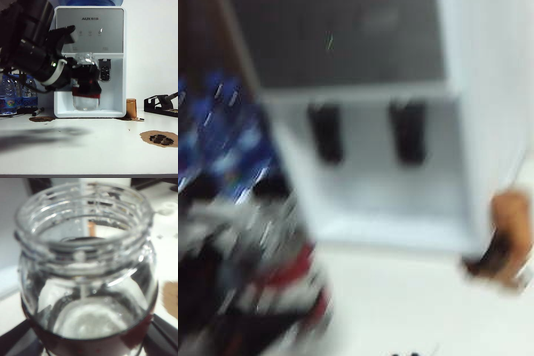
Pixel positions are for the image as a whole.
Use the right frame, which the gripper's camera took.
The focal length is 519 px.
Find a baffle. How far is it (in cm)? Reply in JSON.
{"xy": [327, 132], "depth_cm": 59.8}
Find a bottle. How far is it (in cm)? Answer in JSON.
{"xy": [279, 272], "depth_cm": 44.6}
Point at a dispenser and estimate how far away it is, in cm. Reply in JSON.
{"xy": [367, 28], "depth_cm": 49.0}
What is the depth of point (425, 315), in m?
0.58
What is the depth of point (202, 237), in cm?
44.1
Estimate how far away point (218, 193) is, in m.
0.88
